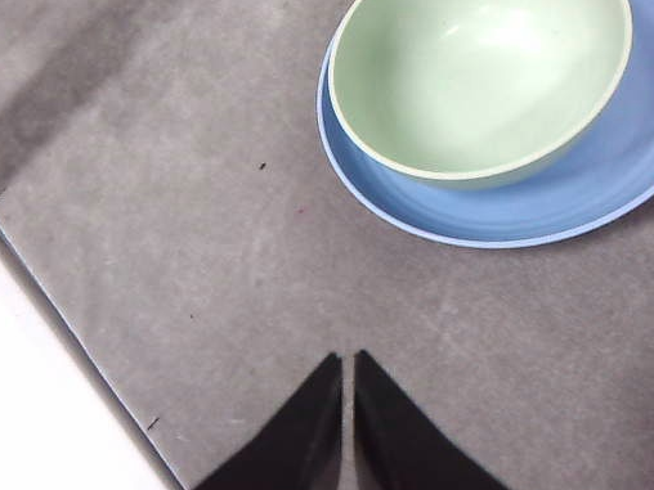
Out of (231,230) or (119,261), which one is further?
(119,261)

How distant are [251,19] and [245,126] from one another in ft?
0.28

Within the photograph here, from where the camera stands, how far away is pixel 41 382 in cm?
35.5

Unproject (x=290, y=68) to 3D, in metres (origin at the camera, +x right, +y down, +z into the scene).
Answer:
(-0.024, -0.114, 0.373)

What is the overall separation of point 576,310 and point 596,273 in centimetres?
2.0

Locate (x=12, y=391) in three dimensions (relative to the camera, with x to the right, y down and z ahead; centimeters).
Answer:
(-19.0, 8.9, 36.1)

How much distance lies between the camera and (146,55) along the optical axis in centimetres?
42.3

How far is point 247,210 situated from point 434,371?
145mm

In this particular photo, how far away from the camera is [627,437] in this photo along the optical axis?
23.9 cm

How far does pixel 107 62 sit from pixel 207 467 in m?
0.30

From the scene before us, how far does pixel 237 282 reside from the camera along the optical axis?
331 millimetres

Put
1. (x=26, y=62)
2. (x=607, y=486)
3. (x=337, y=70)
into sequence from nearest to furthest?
(x=607, y=486) < (x=337, y=70) < (x=26, y=62)

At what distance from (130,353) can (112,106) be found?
183 millimetres

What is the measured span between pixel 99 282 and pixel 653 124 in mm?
321

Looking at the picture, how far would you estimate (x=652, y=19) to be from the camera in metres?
0.29

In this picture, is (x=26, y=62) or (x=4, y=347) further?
(x=26, y=62)

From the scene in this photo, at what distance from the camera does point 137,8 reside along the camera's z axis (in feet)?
1.46

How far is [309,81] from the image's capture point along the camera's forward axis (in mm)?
364

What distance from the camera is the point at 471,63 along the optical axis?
0.32m

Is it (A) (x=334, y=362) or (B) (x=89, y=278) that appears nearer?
(A) (x=334, y=362)

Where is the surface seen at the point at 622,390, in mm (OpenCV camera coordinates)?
(125, 62, 245)

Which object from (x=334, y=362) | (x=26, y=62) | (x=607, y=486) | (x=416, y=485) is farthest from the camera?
(x=26, y=62)

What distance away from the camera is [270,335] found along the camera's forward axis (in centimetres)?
31.3
